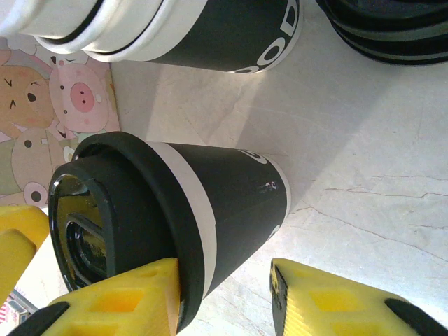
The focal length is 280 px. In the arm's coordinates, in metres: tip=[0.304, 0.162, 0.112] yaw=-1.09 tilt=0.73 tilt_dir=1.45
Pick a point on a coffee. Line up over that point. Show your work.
Coffee: pixel (224, 204)
Spot straight below the gripper: (320, 214)
Offset right in the image ≈ -0.012 m
Offset up in the image ≈ 0.020 m
Image right, in the arm's axes = (cos(yaw), sin(yaw)) = (cos(-1.09), sin(-1.09)) = (0.462, -0.887)
Image up, in the arm's axes = (-sin(yaw), cos(yaw)) = (0.887, 0.462)
Move = offset right × image right + offset up × image up = -0.012 × (0.462, -0.887) + 0.020 × (0.887, 0.462) = (0.012, 0.020) m
New position = tip + move = (0.304, 0.162) + (0.012, 0.020) = (0.316, 0.182) m
Distance to move = √(0.012² + 0.020²) = 0.023 m
Lined up before the move (within 0.02 m)? 0.023 ≥ 0.02, so no
